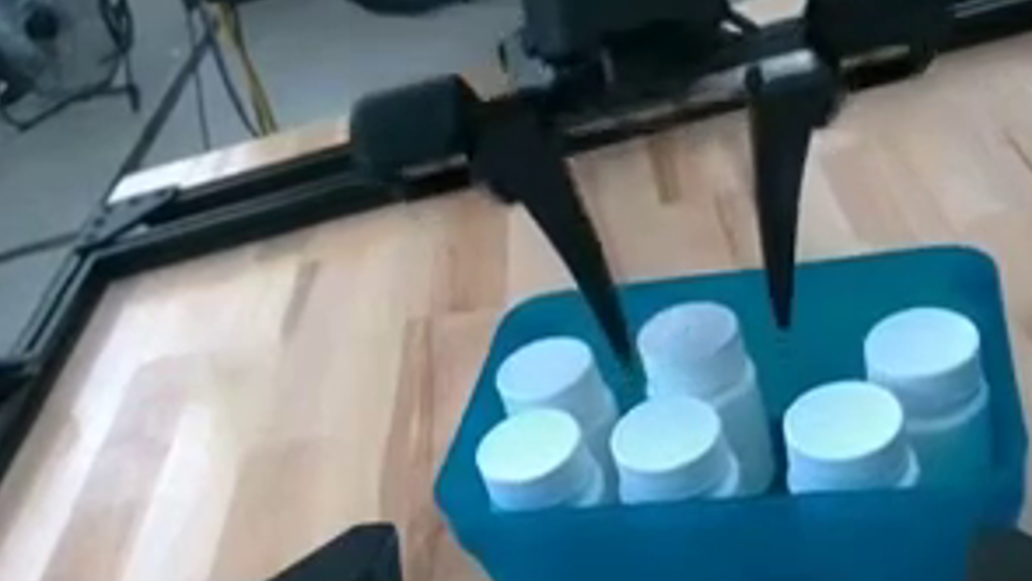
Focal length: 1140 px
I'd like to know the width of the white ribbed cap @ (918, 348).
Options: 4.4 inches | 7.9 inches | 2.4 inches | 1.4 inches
1.4 inches
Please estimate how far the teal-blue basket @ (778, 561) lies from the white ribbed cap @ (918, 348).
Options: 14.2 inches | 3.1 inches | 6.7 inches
3.1 inches
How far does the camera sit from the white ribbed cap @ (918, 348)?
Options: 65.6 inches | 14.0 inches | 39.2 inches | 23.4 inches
14.0 inches
